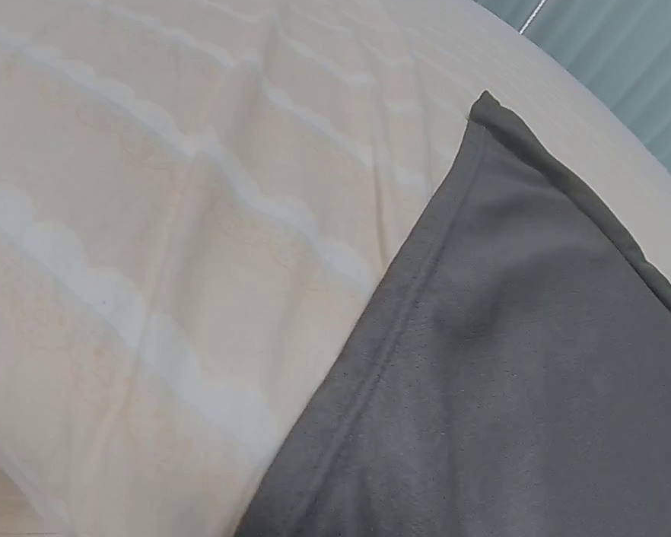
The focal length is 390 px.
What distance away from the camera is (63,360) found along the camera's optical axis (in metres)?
0.095

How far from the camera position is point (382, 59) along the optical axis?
0.315 m

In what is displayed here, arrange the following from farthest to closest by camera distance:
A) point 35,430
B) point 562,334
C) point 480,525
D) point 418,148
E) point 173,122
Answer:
point 418,148
point 562,334
point 173,122
point 480,525
point 35,430

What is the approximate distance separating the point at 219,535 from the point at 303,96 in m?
0.219

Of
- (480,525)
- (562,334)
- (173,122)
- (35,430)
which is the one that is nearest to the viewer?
(35,430)

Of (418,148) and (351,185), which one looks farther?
(418,148)

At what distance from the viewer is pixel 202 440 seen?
9.6 cm

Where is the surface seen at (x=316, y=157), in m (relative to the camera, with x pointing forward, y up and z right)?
(0.192, 0.053, -0.008)

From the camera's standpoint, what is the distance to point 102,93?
0.540 feet

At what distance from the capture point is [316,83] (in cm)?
24.3

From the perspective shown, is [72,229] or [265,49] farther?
[265,49]

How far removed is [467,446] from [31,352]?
0.475ft

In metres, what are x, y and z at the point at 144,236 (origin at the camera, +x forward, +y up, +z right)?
(0.126, 0.013, -0.063)

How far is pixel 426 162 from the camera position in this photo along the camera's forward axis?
231 millimetres

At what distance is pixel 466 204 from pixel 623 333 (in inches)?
5.25

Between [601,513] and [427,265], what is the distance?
0.134m

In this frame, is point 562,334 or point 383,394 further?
point 562,334

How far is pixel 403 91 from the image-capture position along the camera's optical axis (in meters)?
0.286

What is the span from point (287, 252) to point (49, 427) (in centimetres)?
9.9

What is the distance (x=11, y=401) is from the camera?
0.088m

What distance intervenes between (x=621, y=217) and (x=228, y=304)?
0.431 meters

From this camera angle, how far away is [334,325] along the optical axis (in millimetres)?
135

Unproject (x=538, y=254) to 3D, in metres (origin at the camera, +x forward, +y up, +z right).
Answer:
(0.223, 0.013, 0.116)
